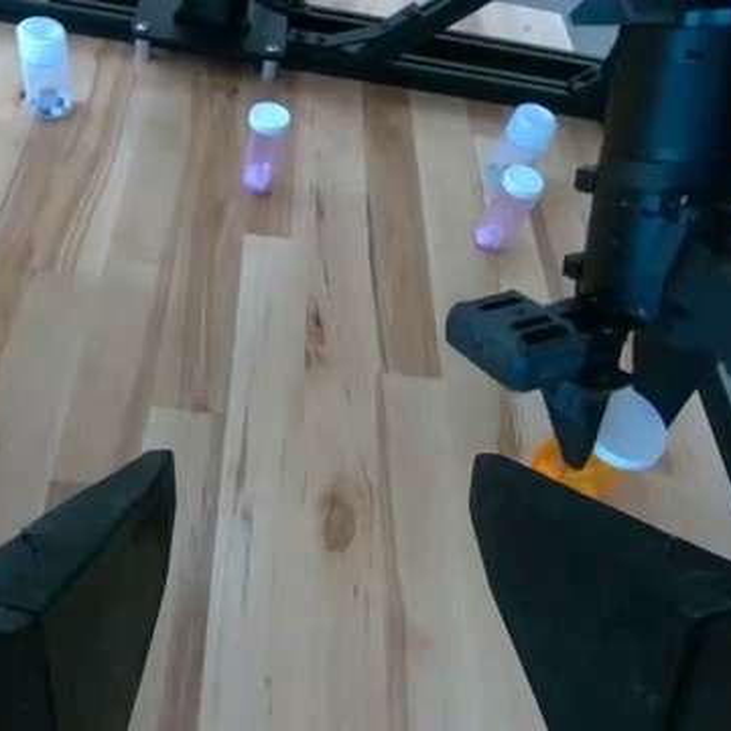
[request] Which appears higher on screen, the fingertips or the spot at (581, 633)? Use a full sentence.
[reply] The fingertips are higher in the photo.
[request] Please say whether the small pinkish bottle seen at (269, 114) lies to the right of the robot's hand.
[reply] no
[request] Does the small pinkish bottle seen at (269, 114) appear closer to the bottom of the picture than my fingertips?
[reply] No.
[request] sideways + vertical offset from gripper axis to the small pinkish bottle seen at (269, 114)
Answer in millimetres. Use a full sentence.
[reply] The alignment correction needed for the small pinkish bottle seen at (269, 114) in the tool frame is 16 mm left and 67 mm up.
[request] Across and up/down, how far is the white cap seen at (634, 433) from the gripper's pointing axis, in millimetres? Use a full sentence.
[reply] To center the white cap seen at (634, 433) on the tool axis, the gripper moves 162 mm right and 80 mm down.
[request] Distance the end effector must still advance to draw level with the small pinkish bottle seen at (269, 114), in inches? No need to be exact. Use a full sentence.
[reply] Measured along the approach axis, the fingertips are short of the small pinkish bottle seen at (269, 114) by 14 in.
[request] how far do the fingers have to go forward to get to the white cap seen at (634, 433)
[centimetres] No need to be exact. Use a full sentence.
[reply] The remaining forward travel before the fingers are even with the white cap seen at (634, 433) is 19 cm.
